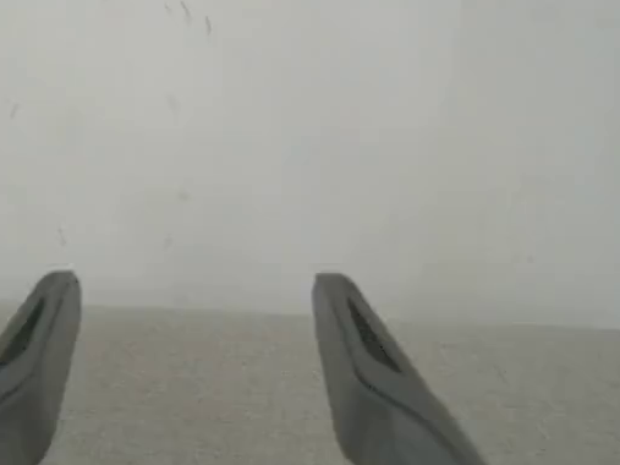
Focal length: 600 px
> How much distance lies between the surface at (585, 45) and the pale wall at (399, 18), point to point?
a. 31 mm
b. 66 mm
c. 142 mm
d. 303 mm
c
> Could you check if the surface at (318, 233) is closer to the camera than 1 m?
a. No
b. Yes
b
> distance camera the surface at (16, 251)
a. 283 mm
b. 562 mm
b
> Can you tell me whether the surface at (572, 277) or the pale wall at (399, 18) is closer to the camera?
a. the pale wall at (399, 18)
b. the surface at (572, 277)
a
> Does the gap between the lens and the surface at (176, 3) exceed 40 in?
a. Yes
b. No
b
